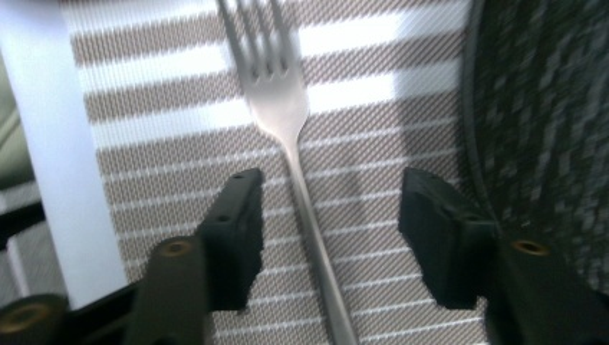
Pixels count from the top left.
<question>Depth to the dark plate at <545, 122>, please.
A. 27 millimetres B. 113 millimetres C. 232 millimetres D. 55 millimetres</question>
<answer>B</answer>
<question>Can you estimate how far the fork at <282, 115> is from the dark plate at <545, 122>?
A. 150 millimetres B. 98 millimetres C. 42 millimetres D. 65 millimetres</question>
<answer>B</answer>
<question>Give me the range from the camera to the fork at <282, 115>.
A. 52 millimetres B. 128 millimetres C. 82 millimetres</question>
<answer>B</answer>
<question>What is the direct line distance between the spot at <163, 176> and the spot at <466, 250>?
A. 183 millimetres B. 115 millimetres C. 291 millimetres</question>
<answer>B</answer>
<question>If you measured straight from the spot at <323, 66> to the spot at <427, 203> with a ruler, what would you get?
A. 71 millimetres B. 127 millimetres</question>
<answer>A</answer>
